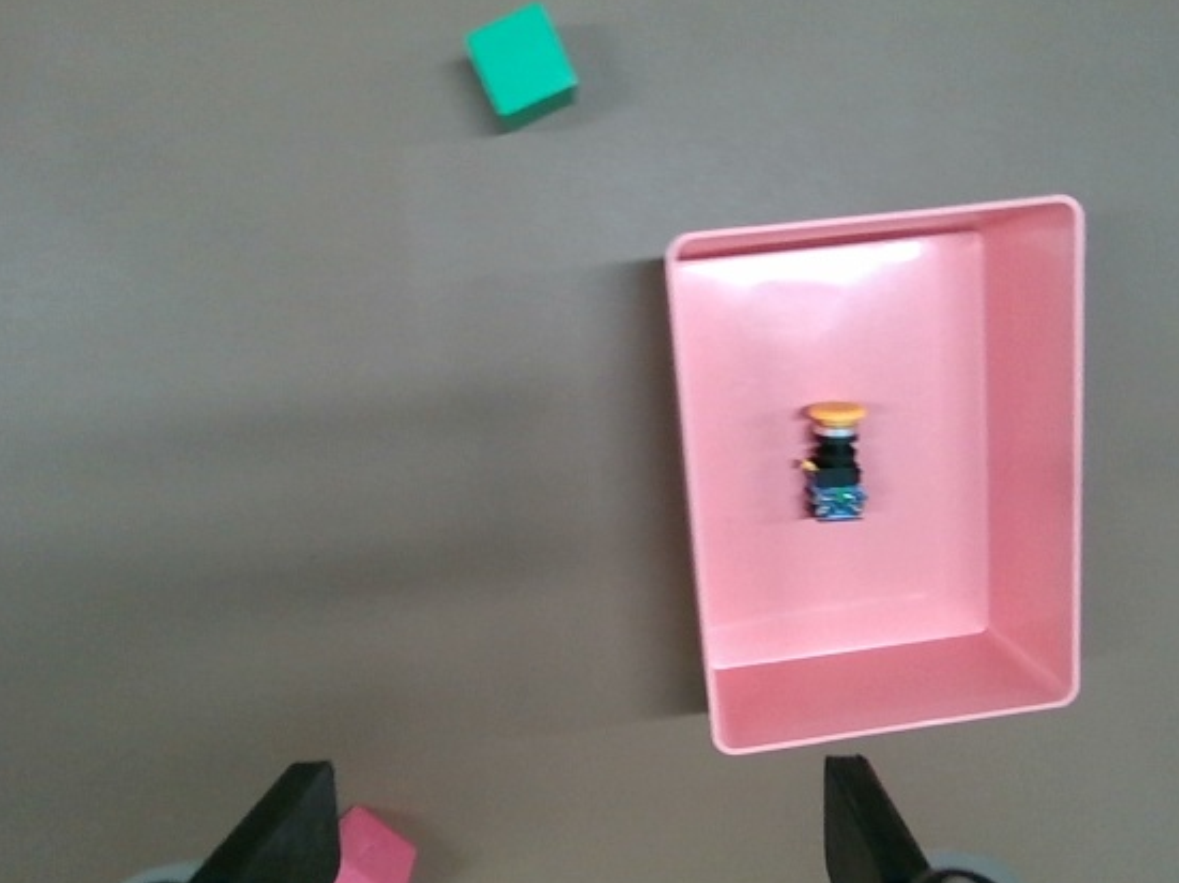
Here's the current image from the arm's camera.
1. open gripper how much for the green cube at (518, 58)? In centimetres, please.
5
